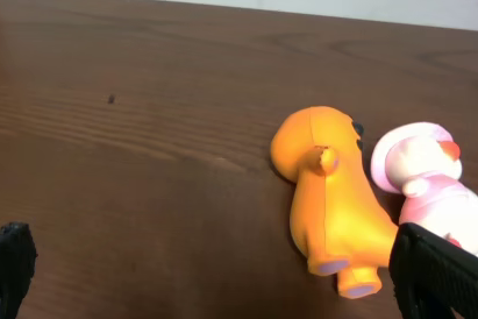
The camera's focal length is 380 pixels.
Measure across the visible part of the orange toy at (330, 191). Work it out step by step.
Real span ≈ 13.1 cm
Edge pixels: (302, 111), (366, 294)
Apparent span = √((366 - 302)² + (294 - 111)²) = 194 px
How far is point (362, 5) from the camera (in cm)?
56.5
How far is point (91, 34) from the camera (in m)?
0.528
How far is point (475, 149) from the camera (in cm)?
35.1
